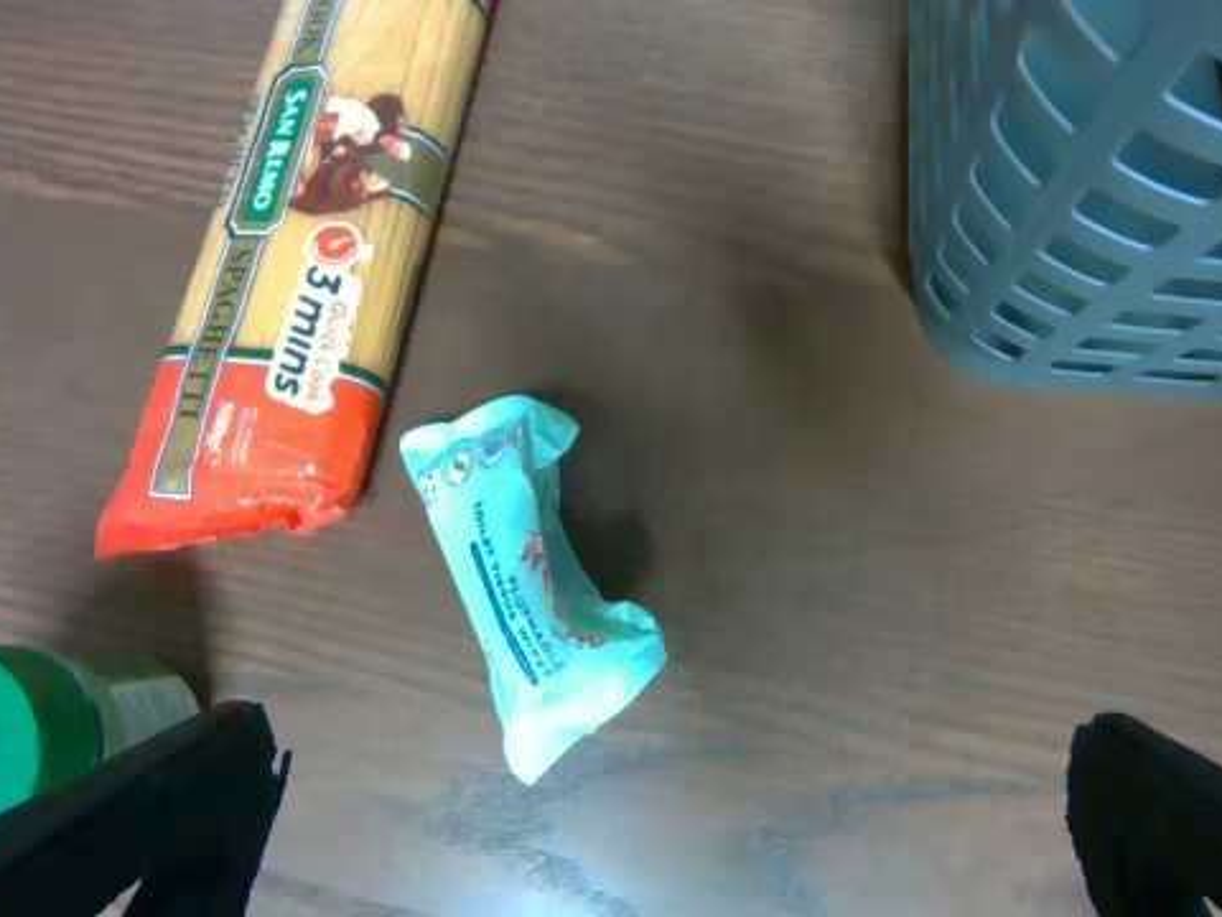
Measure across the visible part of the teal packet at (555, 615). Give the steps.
Actual span ≈ 11.5 cm
Edge pixels: (483, 406), (595, 729)
Span in the image = √((595 − 483)² + (729 − 406)²) = 342 px
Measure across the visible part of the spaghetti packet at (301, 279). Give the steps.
Actual span ≈ 8.4 cm
Edge pixels: (205, 245), (402, 315)
Span in the image = √((402 − 205)² + (315 − 245)²) = 209 px
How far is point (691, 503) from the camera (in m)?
0.317
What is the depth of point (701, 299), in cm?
34.0
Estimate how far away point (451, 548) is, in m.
0.275
